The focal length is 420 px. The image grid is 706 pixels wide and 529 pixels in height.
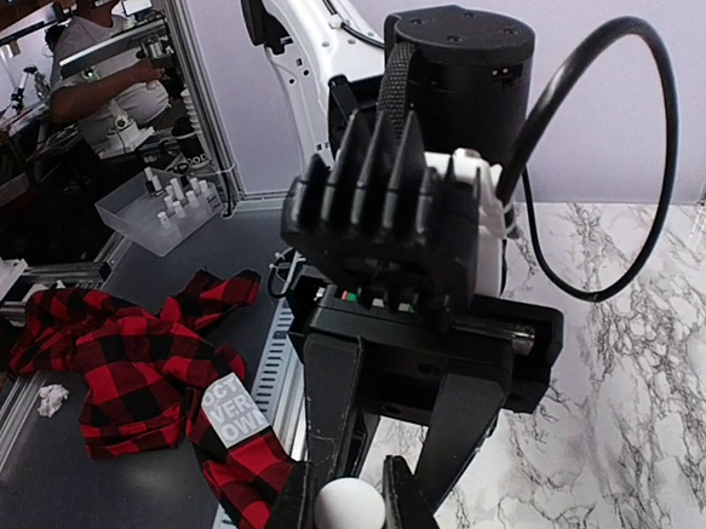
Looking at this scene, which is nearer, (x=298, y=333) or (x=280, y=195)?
(x=298, y=333)

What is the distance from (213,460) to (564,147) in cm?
73.8

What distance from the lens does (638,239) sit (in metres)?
0.587

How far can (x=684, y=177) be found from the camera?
66.8cm

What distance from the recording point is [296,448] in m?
0.423

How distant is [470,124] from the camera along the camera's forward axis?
0.149 meters

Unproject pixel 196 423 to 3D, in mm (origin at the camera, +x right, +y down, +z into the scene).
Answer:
(-161, 165, 391)

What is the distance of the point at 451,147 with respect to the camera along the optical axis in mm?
159

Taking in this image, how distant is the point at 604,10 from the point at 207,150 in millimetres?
761

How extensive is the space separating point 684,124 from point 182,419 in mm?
969

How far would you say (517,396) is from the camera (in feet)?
0.476

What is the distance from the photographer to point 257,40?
38.1 cm

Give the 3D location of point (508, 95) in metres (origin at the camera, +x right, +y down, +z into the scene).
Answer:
(0.057, -0.062, 0.138)

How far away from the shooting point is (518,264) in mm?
584

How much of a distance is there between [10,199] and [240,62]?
2325 millimetres

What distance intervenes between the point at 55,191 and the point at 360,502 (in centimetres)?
312.5

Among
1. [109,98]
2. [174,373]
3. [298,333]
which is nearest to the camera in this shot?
[298,333]

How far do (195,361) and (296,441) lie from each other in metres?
0.149

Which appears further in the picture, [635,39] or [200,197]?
[200,197]

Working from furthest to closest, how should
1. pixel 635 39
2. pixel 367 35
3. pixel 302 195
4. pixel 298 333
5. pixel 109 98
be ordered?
1. pixel 109 98
2. pixel 635 39
3. pixel 367 35
4. pixel 298 333
5. pixel 302 195

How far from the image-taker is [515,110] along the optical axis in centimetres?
14.4

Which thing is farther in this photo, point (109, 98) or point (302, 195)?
point (109, 98)

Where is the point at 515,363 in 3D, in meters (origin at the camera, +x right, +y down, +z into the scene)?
(0.058, 0.035, 0.139)
